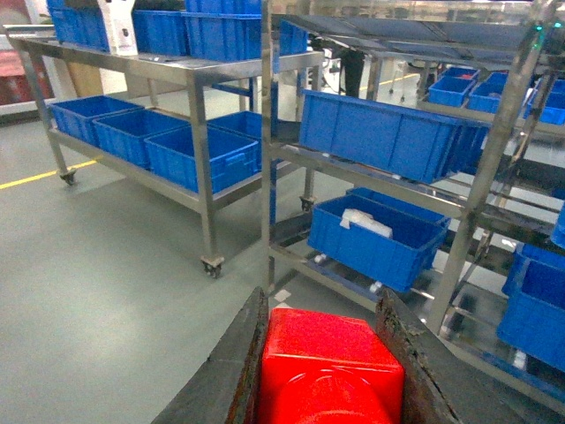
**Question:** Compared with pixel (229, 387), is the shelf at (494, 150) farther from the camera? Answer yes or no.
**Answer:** yes

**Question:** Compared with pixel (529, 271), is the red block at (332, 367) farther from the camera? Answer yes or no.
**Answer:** no

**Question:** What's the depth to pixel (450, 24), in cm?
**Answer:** 76 centimeters

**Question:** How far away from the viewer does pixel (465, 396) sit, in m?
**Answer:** 0.06 meters

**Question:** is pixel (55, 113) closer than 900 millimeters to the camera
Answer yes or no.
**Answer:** no

